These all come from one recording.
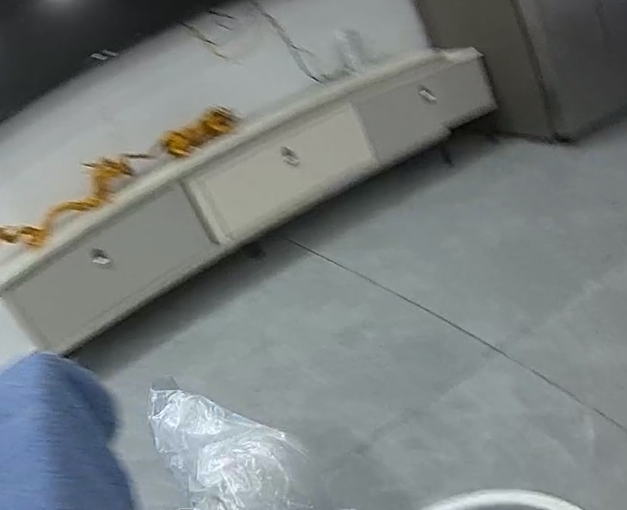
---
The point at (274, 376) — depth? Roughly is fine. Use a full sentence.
The point at (274, 376) has a depth from the camera of 1.1m.
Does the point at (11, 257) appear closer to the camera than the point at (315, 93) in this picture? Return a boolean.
True
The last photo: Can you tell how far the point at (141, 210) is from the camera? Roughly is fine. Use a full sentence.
The point at (141, 210) is at a depth of 1.5m.
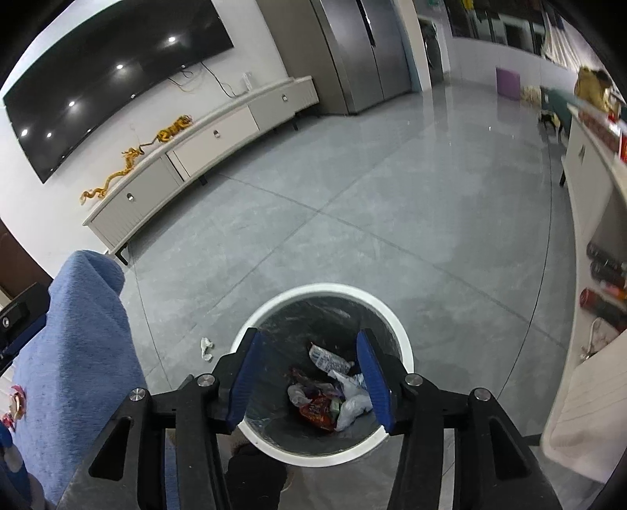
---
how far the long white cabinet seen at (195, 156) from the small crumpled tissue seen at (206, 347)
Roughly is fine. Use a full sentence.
As the crow flies, the long white cabinet seen at (195, 156) to the small crumpled tissue seen at (206, 347) is 1.1m.
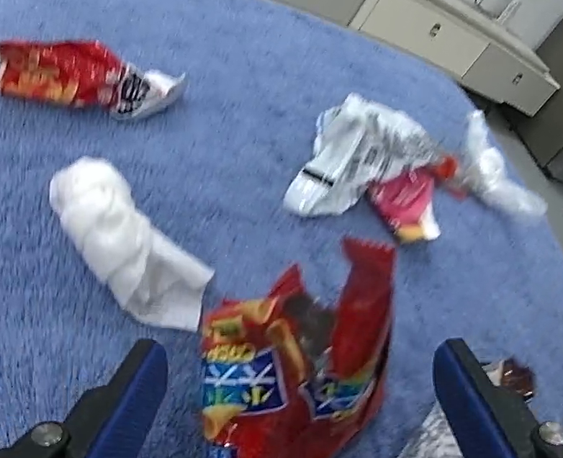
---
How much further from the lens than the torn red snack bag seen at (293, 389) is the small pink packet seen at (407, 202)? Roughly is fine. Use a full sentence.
The depth gap between the torn red snack bag seen at (293, 389) and the farther small pink packet seen at (407, 202) is 0.1m.
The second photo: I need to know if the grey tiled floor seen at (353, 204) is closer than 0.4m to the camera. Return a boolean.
False
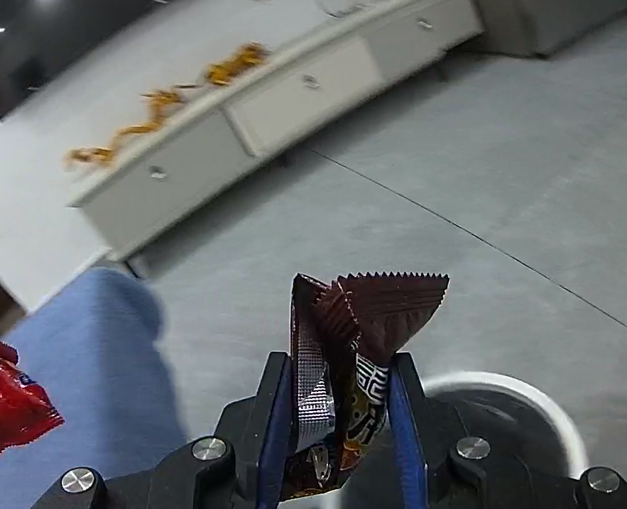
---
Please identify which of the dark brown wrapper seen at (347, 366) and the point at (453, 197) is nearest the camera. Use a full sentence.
Between the dark brown wrapper seen at (347, 366) and the point at (453, 197), the one closer to the camera is the dark brown wrapper seen at (347, 366).
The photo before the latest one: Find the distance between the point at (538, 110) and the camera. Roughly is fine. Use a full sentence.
The point at (538, 110) lies at roughly 2.0m from the camera.
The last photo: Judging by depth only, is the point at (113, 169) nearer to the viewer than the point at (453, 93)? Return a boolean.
True
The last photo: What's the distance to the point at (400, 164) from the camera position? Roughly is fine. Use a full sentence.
The range from the camera to the point at (400, 164) is 1.4m.
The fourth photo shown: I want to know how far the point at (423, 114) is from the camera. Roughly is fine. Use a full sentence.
The camera sees the point at (423, 114) at a depth of 1.6m.
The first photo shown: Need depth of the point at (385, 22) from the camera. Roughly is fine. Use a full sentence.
The z-distance from the camera to the point at (385, 22) is 2.0m.
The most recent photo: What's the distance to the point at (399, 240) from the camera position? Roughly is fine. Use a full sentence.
The camera is separated from the point at (399, 240) by 1.1m.
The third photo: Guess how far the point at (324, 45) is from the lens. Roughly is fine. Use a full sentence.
The point at (324, 45) has a depth from the camera of 0.4m.
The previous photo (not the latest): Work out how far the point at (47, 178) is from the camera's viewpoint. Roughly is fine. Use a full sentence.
Looking through the camera, the point at (47, 178) is about 0.2m away.
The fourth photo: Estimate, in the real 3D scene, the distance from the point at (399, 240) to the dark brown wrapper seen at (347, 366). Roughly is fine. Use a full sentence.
From the point at (399, 240) to the dark brown wrapper seen at (347, 366) it is 1.0m.
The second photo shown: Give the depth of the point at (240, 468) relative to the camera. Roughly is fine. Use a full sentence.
The range from the camera to the point at (240, 468) is 0.3m.
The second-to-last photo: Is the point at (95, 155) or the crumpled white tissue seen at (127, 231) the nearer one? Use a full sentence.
From the camera's viewpoint, the closer of the point at (95, 155) and the crumpled white tissue seen at (127, 231) is the crumpled white tissue seen at (127, 231).
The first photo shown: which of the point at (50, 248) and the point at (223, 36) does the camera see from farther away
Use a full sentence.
Of the pair the point at (50, 248) and the point at (223, 36), the one farther out is the point at (223, 36).
